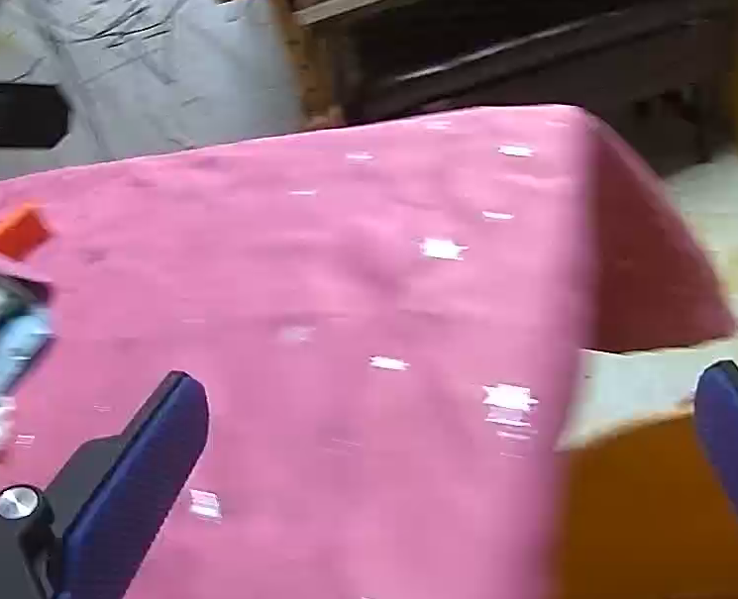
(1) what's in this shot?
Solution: A gripper's blue-padded fingers over a pink cloth with white marks covering a surface, with a few small items at the left edge and a cluttered floor behind.
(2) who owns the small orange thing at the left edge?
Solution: can't tell from the photo
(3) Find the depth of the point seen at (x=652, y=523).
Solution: Around 32.7 centimetres.
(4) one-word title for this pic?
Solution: Tablecloth
